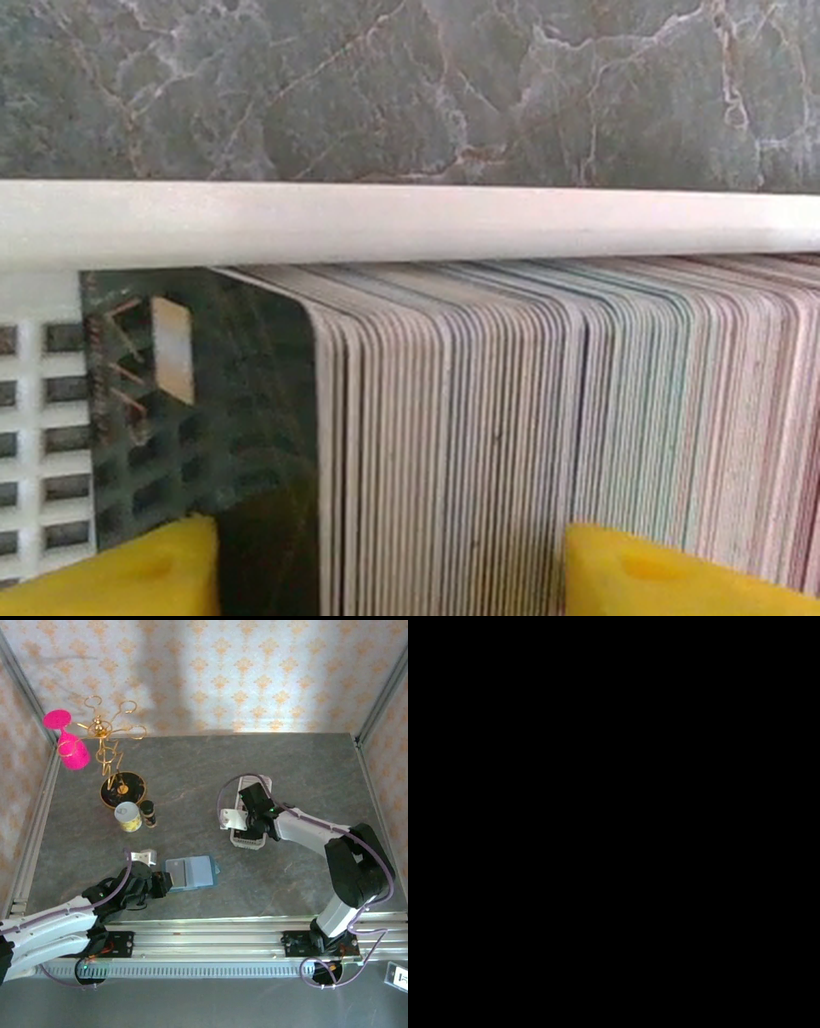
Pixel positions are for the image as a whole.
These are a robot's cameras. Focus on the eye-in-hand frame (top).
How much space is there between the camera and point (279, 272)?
3.39 inches

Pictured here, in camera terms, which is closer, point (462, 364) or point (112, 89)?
point (462, 364)

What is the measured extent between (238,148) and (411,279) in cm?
4.4

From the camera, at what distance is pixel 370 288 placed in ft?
0.28

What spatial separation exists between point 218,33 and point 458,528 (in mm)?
75

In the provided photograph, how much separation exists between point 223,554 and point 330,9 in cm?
7.8

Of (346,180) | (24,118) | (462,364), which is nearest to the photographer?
(462,364)

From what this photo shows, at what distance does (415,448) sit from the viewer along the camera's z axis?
0.08 metres

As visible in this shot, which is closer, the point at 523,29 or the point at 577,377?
the point at 577,377

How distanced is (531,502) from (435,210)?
32 millimetres

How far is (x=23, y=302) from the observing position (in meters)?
0.09

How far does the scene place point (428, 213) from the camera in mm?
91

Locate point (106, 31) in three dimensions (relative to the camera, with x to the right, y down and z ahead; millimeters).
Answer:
(-40, -37, 109)

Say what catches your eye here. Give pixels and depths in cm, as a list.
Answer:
- credit cards [674, 428]: 9.6 cm

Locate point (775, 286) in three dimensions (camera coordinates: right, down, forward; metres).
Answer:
(0.046, -0.003, 0.107)

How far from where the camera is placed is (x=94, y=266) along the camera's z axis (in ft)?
0.25

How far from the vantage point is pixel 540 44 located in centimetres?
14.1

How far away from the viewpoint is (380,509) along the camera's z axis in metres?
0.08
